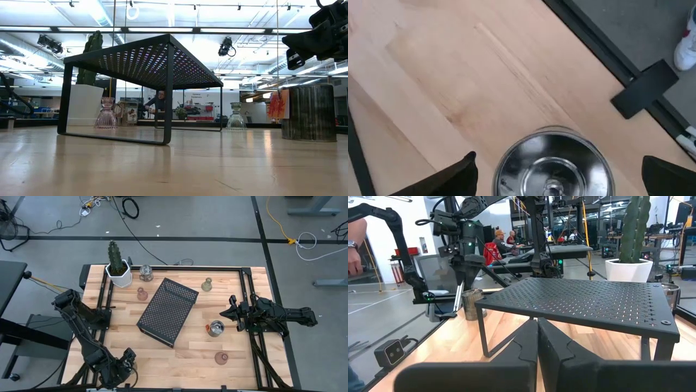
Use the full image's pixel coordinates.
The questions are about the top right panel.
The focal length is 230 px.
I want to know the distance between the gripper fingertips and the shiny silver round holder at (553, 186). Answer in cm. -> Approximately 3 centimetres
